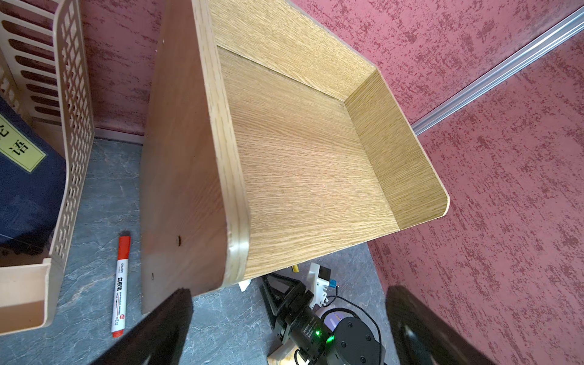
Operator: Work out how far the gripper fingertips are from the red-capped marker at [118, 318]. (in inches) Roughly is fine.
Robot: About 15 inches
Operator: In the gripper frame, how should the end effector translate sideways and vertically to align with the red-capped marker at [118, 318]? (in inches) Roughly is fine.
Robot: Left 11 inches, down 9 inches
